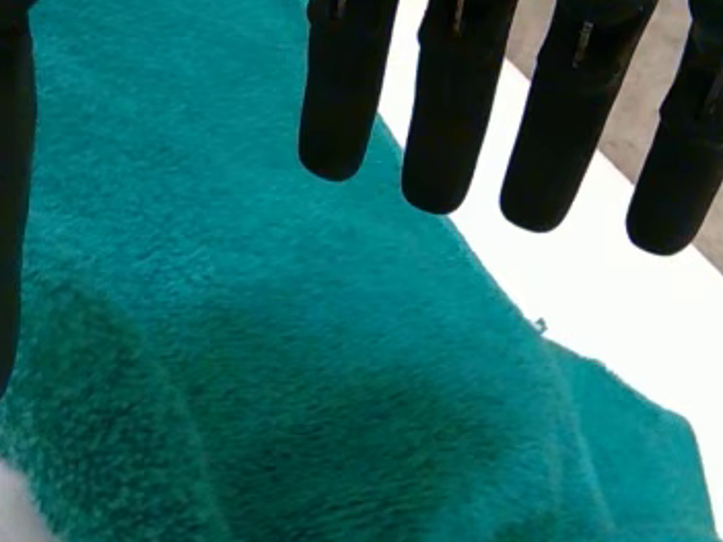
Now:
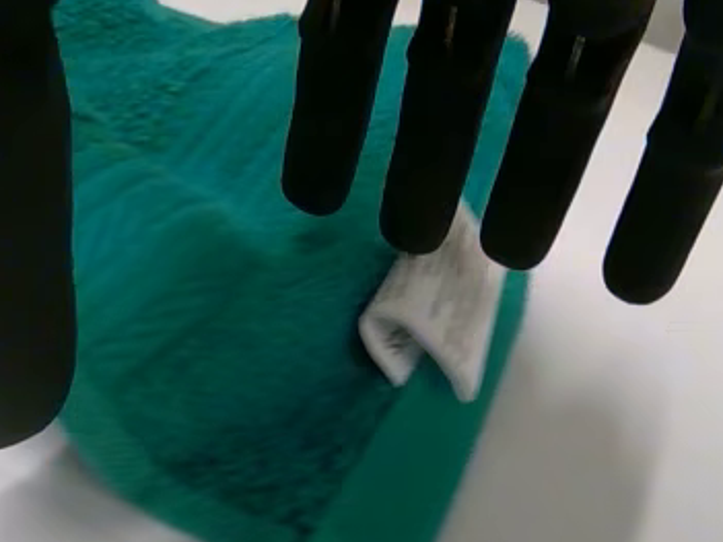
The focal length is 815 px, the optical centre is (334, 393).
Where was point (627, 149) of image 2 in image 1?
[651, 373]
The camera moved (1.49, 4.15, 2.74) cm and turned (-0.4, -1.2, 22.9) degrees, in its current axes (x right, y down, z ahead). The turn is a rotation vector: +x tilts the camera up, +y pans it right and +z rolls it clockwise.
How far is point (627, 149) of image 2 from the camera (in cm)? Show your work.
Match in image 1: (651, 373)
Lens distortion: small
Corrected for the turn = (651, 373) rotated by (0.4, 1.2, -22.9) degrees = (636, 241)
Disparity in y = 241 - 149 = 92 px
Pixels from centre = 241 - 393 = -152 px
Depth = (focal length × move down - pixels from centre × move ahead) / disparity = (815 × 4.15 - (-152) × 2.74) / 92 = (3382.25 - (-416.48)) / 92 = 3798.73 / 92 = 41.3 cm
